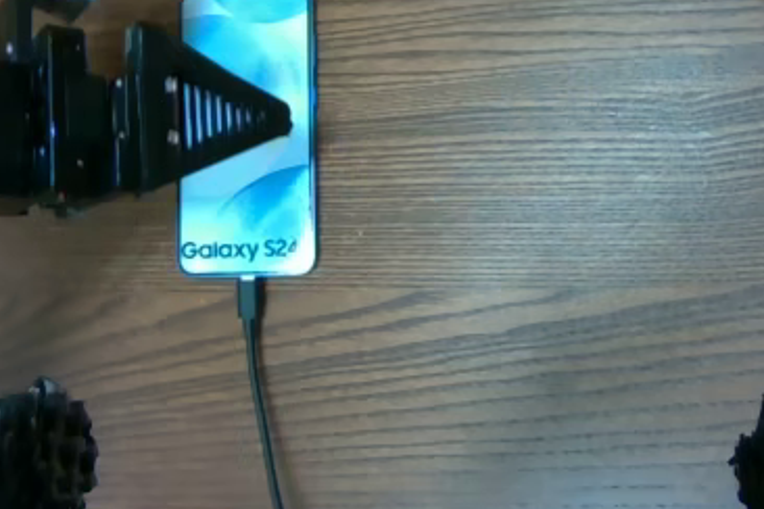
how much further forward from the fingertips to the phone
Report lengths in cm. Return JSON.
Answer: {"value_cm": 25.4}
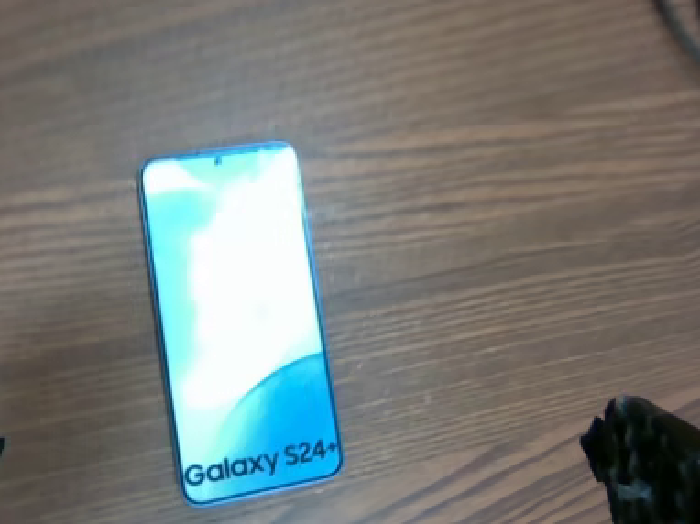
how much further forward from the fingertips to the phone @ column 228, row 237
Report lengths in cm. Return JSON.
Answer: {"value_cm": 18.0}
